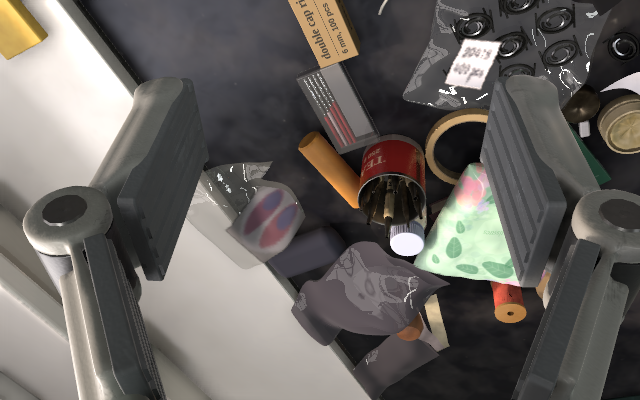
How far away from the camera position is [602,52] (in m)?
0.503

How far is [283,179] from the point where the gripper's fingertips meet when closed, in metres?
0.511

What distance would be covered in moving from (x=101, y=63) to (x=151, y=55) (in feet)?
0.157

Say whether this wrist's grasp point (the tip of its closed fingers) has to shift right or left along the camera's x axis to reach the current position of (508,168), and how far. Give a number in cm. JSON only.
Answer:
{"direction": "right", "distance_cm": 3.5}

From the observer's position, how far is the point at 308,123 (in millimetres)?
590

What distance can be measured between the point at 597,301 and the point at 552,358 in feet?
0.044

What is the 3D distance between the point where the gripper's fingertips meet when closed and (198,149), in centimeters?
3.6

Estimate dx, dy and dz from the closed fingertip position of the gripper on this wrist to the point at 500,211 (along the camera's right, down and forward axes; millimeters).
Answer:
(36, 17, -8)

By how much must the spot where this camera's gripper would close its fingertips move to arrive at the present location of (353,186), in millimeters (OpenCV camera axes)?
(31, 0, 471)

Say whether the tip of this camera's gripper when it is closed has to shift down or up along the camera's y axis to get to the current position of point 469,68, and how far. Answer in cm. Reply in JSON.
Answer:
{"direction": "up", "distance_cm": 10.7}

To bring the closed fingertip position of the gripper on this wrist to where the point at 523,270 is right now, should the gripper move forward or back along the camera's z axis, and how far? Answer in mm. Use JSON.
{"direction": "back", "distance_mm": 23}

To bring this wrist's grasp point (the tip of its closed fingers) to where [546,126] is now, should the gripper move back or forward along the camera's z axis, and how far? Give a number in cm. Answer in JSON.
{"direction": "back", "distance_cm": 2.1}

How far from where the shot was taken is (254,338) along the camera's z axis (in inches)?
32.18

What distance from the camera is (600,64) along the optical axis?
51.0 cm

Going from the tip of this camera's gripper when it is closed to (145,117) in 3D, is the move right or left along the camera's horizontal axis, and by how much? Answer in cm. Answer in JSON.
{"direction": "left", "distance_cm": 4.3}

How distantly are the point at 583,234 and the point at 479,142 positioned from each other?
1.652 feet

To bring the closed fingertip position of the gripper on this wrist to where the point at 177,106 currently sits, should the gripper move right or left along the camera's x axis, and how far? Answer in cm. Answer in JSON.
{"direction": "left", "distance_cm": 3.7}

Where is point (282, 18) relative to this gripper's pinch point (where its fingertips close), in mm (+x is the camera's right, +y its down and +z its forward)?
(-40, -153, 383)

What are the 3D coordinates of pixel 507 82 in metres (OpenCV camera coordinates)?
(0.043, -0.027, 0.128)

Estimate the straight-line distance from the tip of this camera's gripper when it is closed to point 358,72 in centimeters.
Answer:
42.5
